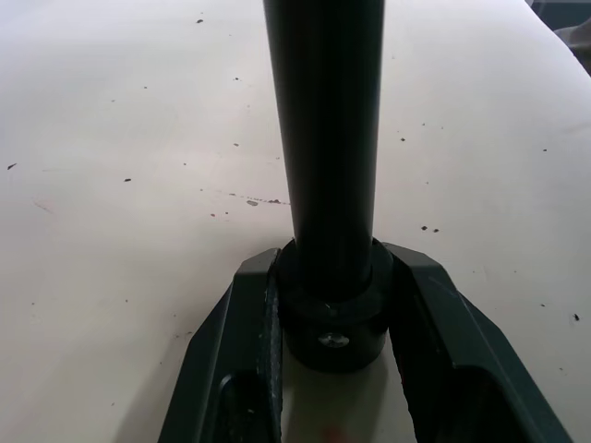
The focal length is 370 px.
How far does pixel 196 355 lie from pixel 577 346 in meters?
0.106

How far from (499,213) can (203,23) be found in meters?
0.254

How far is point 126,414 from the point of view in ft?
0.301

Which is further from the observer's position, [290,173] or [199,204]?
[199,204]

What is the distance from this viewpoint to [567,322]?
0.107 m

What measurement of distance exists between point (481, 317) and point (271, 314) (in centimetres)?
3.8

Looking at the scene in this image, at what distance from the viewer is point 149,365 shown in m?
0.100

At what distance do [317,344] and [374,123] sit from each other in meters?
0.048

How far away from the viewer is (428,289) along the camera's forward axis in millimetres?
69

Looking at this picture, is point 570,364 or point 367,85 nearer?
point 367,85

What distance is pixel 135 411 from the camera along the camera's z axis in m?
0.092

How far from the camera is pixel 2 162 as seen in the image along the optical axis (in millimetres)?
175

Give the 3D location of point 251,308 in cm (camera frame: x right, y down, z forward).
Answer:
(-0.8, 1.6, 6.7)

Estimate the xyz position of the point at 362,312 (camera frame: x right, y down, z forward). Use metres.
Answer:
(0.013, 0.019, 0.075)

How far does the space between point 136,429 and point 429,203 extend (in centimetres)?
12.3

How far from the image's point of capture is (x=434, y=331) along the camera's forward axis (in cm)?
6.3

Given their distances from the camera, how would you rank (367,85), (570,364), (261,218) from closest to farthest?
(367,85) → (570,364) → (261,218)

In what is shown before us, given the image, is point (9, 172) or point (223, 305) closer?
point (223, 305)

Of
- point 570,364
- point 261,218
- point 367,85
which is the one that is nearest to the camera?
point 367,85

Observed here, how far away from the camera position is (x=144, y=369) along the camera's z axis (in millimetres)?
99

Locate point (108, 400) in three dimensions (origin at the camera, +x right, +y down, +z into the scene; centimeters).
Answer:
(-4.9, 4.7, 9.4)

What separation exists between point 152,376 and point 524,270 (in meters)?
0.120

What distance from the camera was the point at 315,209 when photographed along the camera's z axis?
6.6 centimetres
